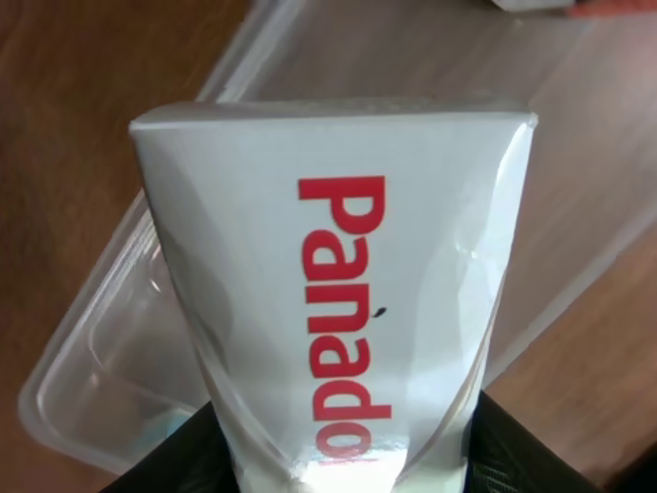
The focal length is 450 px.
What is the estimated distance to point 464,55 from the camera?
208 millimetres

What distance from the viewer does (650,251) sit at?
0.26 m

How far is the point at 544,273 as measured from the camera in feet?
0.86

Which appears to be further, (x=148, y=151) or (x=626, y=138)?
(x=626, y=138)

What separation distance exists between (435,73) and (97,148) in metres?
0.16

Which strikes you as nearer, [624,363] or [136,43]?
[136,43]

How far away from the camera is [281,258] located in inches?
2.31

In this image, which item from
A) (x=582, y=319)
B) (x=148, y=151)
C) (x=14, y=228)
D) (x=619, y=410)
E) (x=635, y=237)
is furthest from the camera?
(x=619, y=410)

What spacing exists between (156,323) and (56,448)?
0.11 m

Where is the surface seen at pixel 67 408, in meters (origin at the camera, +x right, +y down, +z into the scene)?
(-0.155, 0.097, 0.272)

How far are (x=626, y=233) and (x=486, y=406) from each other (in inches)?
9.33

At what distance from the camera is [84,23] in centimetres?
19.3

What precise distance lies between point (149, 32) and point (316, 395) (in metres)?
0.19

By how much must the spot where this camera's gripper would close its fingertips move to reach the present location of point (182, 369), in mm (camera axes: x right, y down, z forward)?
(-90, 38, 172)

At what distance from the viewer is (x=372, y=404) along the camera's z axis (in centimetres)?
6.6

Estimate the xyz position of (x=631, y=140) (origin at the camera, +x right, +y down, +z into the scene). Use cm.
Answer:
(16.6, -5.8, 23.2)

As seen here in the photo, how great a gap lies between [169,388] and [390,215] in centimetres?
25.5

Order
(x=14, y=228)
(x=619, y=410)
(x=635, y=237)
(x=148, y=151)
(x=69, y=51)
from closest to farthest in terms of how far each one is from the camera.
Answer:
(x=148, y=151) → (x=69, y=51) → (x=14, y=228) → (x=635, y=237) → (x=619, y=410)

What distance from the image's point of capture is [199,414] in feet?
0.26

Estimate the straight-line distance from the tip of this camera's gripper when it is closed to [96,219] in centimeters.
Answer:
18.5

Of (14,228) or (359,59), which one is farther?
(14,228)

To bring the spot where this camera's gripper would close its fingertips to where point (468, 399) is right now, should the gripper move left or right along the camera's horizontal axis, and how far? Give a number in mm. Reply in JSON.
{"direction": "right", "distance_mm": 17}

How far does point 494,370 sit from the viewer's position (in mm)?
289

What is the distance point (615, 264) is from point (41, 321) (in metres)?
0.33

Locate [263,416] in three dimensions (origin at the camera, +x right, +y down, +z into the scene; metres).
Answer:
(-0.010, 0.026, 0.067)

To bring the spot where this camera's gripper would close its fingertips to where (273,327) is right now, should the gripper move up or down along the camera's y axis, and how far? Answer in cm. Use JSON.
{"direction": "up", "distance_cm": 2.3}

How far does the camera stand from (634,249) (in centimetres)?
26.1
